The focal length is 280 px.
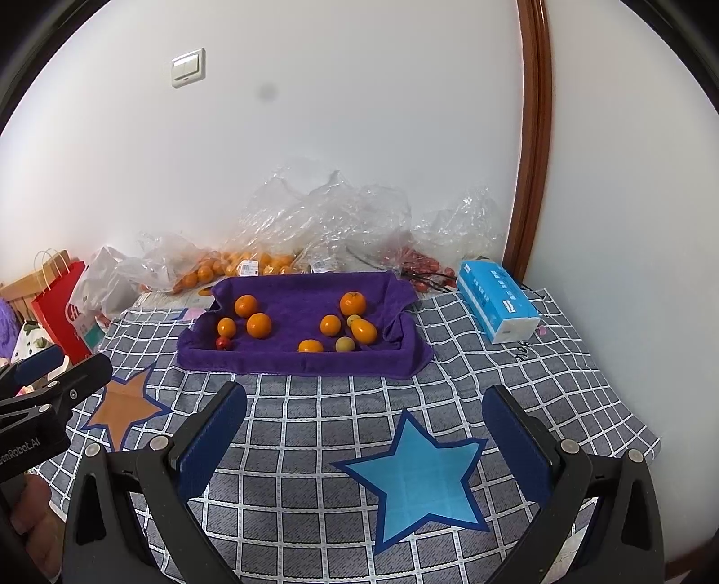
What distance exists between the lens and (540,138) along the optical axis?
457mm

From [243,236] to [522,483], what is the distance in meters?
0.607

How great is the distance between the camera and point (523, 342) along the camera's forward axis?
1.337ft

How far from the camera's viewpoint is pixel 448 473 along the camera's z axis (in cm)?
24.5

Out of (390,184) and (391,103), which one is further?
(390,184)

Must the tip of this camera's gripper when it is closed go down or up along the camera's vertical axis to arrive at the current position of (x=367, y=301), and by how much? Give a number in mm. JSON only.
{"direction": "up", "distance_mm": 45}

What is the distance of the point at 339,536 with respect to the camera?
196 millimetres

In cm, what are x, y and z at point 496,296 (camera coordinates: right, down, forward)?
(20.6, -1.5, 40.1)

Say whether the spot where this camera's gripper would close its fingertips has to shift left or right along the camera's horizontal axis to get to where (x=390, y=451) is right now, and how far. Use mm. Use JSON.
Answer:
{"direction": "right", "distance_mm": 27}

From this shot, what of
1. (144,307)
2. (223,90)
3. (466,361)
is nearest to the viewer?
(466,361)

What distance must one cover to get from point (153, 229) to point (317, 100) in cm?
53.1

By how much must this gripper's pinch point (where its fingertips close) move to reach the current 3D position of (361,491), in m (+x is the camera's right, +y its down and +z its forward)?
(-0.004, 0.149, 0.104)

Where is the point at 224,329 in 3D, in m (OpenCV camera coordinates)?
(-0.222, 0.037, 0.401)

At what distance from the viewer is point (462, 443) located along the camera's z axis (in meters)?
0.272

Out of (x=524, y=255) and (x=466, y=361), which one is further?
(x=524, y=255)

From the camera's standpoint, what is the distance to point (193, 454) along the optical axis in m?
0.062

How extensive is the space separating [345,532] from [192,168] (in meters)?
0.727

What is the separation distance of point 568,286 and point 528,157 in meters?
0.314

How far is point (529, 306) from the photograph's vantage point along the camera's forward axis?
1.277ft

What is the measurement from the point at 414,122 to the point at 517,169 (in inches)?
11.23

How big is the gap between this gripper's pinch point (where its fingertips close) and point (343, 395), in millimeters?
226

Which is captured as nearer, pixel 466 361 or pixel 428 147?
pixel 466 361

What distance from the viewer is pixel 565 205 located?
458 mm

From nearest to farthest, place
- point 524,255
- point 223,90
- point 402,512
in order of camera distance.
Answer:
point 402,512 < point 223,90 < point 524,255

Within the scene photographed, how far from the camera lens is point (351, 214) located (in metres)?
0.473

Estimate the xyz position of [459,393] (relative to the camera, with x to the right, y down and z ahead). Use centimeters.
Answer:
(11.9, 11.1, 32.6)

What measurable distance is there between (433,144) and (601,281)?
0.451 metres
